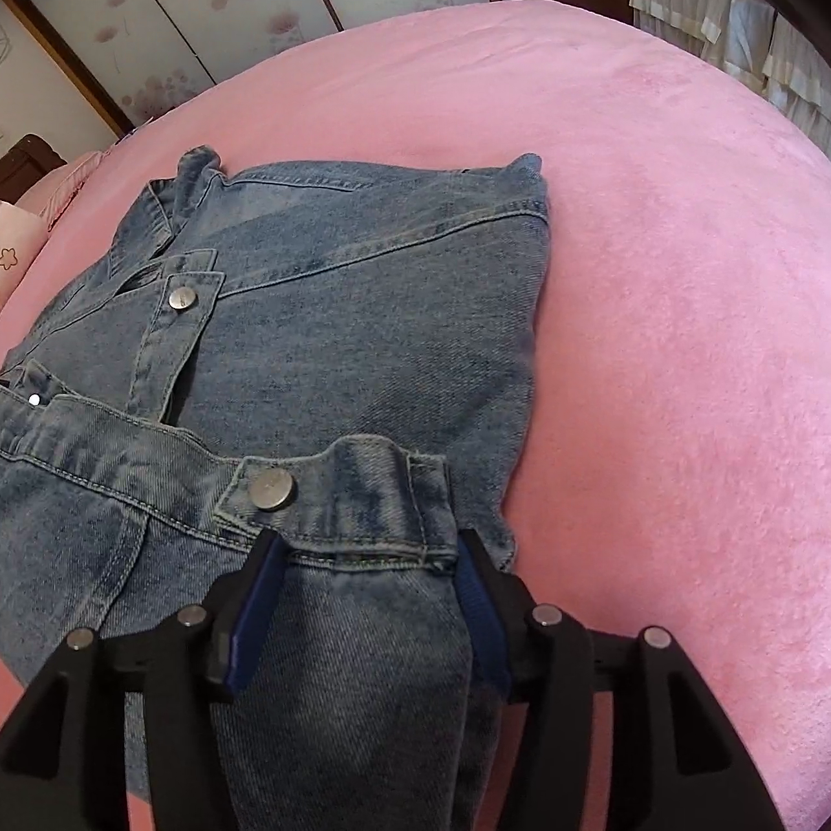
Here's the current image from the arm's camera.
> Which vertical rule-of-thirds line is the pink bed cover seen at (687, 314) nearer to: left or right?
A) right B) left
A) right
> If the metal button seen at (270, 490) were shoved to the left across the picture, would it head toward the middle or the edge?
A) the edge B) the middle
A) the edge
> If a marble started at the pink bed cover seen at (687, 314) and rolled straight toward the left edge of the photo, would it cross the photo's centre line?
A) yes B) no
A) yes
